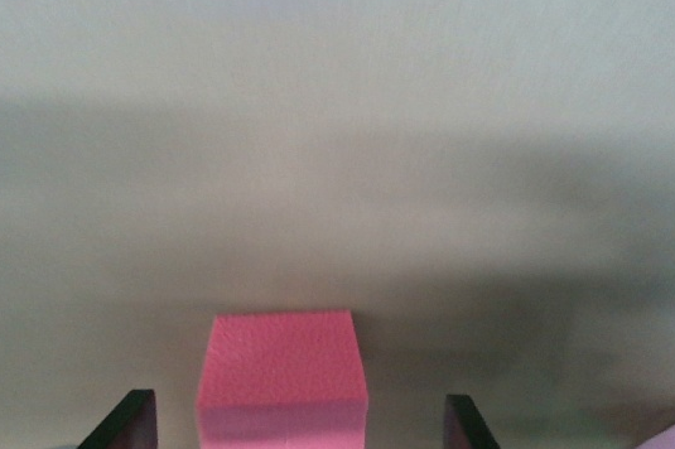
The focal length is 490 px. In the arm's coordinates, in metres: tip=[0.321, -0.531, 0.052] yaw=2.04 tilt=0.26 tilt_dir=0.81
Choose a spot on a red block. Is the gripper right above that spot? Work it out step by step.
Red block: pixel (284, 424)
Where the gripper would land: (301, 418)
Gap right in the image ≈ -0.006 m
Gap up in the image ≈ 0.002 m
Image right, in the arm's axes = (cos(yaw), sin(yaw)) = (cos(2.04), sin(2.04)) = (-0.452, 0.892)
Image up, in the arm's axes = (-sin(yaw), cos(yaw)) = (-0.892, -0.452)
Move = gap right · image right + gap up · image up = -0.006 · (-0.452, 0.892) + 0.002 · (-0.892, -0.452) = (0.001, -0.006) m
Goal = tip + move = (0.321, -0.531) + (0.001, -0.006) = (0.322, -0.537) m
Distance to move = √(0.001² + (-0.006)²) = 0.006 m
Lined up (within 0.02 m)? 0.006 < 0.02, so yes
